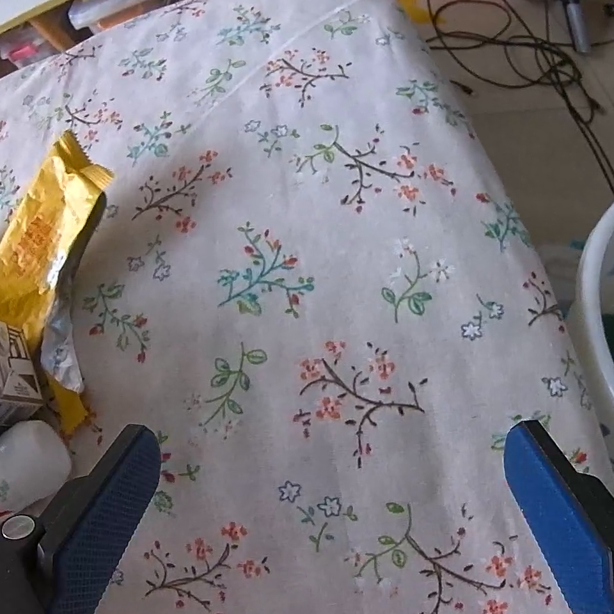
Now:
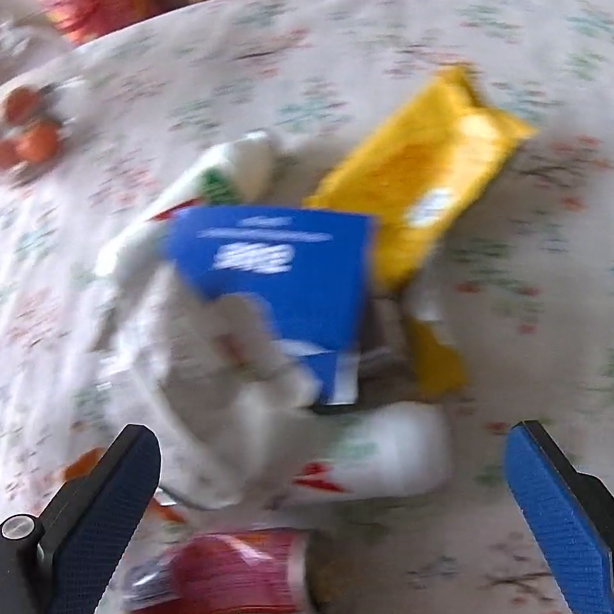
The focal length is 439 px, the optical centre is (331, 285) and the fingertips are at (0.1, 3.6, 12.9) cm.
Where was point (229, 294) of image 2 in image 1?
out of view
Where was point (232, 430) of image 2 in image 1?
out of view
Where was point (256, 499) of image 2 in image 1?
out of view
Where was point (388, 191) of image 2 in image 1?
[26, 265]
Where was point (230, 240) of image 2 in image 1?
out of view
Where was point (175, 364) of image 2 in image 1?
out of view
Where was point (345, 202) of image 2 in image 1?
[0, 283]
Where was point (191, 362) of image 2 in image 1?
out of view
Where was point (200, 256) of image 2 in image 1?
out of view
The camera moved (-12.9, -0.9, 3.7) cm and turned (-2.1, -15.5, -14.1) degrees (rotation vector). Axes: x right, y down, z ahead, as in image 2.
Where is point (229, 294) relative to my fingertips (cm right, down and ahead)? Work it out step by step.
Match in image 1: out of view, so can't triangulate
Depth ≈ 15.3 cm
Right of the camera = (x - centre x) · depth / focal length = (229 - 331) · 15.3 / 439 = -3.6 cm
Down from the camera = (y - centre y) · depth / focal length = (294 - 285) · 15.3 / 439 = 0.3 cm
From the fingertips = (right, down, depth) - fingertips = (-3.6, 0.3, 15.3) - (0.1, 3.6, 12.9) = (-3.7, -3.3, 2.4) cm
Between the fingers? no
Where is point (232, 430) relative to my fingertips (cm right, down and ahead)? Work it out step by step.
Match in image 1: out of view, so can't triangulate
Depth ≈ 14.8 cm
Right of the camera ≈ -3.6 cm
Down from the camera ≈ 5.2 cm
From the fingertips = (right, down, depth) - fingertips = (-3.6, 5.2, 14.8) - (0.1, 3.6, 12.9) = (-3.7, 1.6, 1.9) cm
Between the fingers? no
